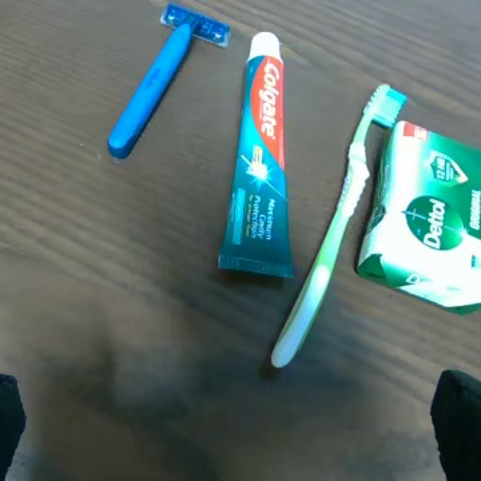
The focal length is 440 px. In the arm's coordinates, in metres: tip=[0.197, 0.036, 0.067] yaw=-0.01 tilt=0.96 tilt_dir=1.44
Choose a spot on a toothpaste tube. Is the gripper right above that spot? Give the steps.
Toothpaste tube: pixel (257, 245)
Spot straight below the gripper: (177, 428)
Gap right in the picture ≈ 0.031 m
Gap up in the picture ≈ 0.075 m
Picture right, in the arm's axes = (cos(yaw), sin(yaw)) = (cos(-0.01), sin(-0.01)) = (1.000, -0.010)
Picture up, in the arm's axes = (-sin(yaw), cos(yaw)) = (0.010, 1.000)
Move = gap right · picture right + gap up · picture up = 0.031 · (1.000, -0.010) + 0.075 · (0.010, 1.000) = (0.032, 0.075) m
Goal = tip + move = (0.197, 0.036) + (0.032, 0.075) = (0.229, 0.111) m
Distance to move = √(0.032² + 0.075²) = 0.082 m
Lined up (within 0.02 m)? 0.082 ≥ 0.02, so no
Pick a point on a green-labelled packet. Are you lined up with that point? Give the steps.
Green-labelled packet: pixel (429, 245)
Spot straight below the gripper: (177, 428)
Gap right in the picture ≈ 0.103 m
Gap up in the picture ≈ 0.073 m
Picture right, in the arm's axes = (cos(yaw), sin(yaw)) = (cos(-0.01), sin(-0.01)) = (1.000, -0.010)
Picture up, in the arm's axes = (-sin(yaw), cos(yaw)) = (0.010, 1.000)
Move = gap right · picture right + gap up · picture up = 0.103 · (1.000, -0.010) + 0.073 · (0.010, 1.000) = (0.104, 0.072) m
Goal = tip + move = (0.197, 0.036) + (0.104, 0.072) = (0.301, 0.108) m
Distance to move = √(0.104² + 0.072²) = 0.126 m
Lined up (within 0.02 m)? 0.126 ≥ 0.02, so no
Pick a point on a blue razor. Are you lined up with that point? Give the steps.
Blue razor: pixel (191, 24)
Spot straight below the gripper: (177, 428)
Gap right in the picture ≈ -0.003 m
Gap up in the picture ≈ 0.219 m
Picture right, in the arm's axes = (cos(yaw), sin(yaw)) = (cos(-0.01), sin(-0.01)) = (1.000, -0.010)
Picture up, in the arm's axes = (-sin(yaw), cos(yaw)) = (0.010, 1.000)
Move = gap right · picture right + gap up · picture up = -0.003 · (1.000, -0.010) + 0.219 · (0.010, 1.000) = (-0.001, 0.219) m
Goal = tip + move = (0.197, 0.036) + (-0.001, 0.219) = (0.196, 0.255) m
Distance to move = √((-0.001)² + 0.219²) = 0.219 m
Lined up (within 0.02 m)? 0.219 ≥ 0.02, so no
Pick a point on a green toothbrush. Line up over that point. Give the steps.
Green toothbrush: pixel (384, 106)
Spot straight below the gripper: (177, 428)
Gap right in the picture ≈ 0.111 m
Gap up in the picture ≈ 0.174 m
Picture right, in the arm's axes = (cos(yaw), sin(yaw)) = (cos(-0.01), sin(-0.01)) = (1.000, -0.010)
Picture up, in the arm's axes = (-sin(yaw), cos(yaw)) = (0.010, 1.000)
Move = gap right · picture right + gap up · picture up = 0.111 · (1.000, -0.010) + 0.174 · (0.010, 1.000) = (0.113, 0.173) m
Goal = tip + move = (0.197, 0.036) + (0.113, 0.173) = (0.310, 0.209) m
Distance to move = √(0.113² + 0.173²) = 0.207 m
Lined up to begin with (within 0.02 m)? 0.207 ≥ 0.02, so no
